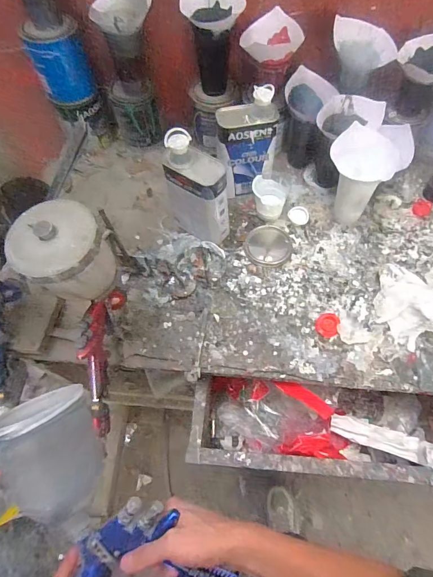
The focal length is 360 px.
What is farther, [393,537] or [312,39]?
[393,537]

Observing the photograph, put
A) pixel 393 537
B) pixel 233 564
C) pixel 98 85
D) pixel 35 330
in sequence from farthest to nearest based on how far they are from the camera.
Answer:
pixel 393 537 → pixel 98 85 → pixel 35 330 → pixel 233 564

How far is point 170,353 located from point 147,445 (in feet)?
2.871

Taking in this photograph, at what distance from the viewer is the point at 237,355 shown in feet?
2.117

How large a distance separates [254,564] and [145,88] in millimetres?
845

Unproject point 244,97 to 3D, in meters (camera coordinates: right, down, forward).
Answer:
(0.060, -0.408, 0.752)

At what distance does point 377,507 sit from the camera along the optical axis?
121.6cm

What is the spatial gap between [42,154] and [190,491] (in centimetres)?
122.6

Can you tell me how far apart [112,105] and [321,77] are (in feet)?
1.510

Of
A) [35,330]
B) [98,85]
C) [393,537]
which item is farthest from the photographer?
[393,537]

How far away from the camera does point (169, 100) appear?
31.38 inches

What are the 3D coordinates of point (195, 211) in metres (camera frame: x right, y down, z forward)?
(-0.041, -0.153, 0.710)

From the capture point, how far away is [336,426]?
739mm

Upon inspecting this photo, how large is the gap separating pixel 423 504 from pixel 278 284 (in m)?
1.039

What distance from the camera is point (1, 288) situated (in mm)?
572

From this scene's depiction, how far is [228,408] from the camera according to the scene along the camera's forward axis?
2.662ft

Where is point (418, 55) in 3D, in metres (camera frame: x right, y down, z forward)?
(0.390, -0.449, 0.664)

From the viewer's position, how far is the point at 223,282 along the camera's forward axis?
0.690 metres

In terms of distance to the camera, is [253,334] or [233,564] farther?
[253,334]

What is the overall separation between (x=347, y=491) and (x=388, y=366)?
0.861 m

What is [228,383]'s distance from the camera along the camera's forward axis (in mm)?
830

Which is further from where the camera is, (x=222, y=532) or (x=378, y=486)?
(x=378, y=486)

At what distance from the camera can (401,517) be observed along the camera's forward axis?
1.190 m
